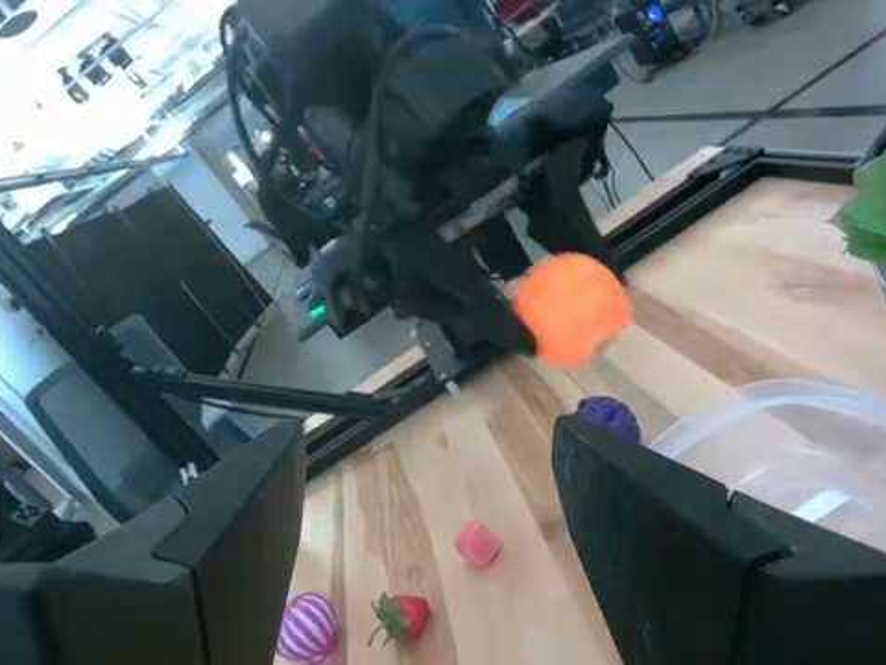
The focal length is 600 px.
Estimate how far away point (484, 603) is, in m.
0.42
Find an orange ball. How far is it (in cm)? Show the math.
Pixel: (574, 311)
Opposite edges: (533, 268), (600, 342)
Span in the image = √((600 - 533)² + (342 - 268)²) = 100 px
Real span ≈ 4.6 cm
Depth = focal length × real span / span in the image = 600 × 4.6 / 100 = 27.6 cm
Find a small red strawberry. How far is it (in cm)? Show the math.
Pixel: (401, 610)
Opposite edges: (379, 619), (427, 622)
Span in the image = √((427 - 379)² + (622 - 619)²) = 48 px
Real span ≈ 3.5 cm
Depth = focal length × real span / span in the image = 600 × 3.5 / 48 = 43.8 cm
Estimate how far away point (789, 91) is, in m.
2.99
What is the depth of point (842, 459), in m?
0.34
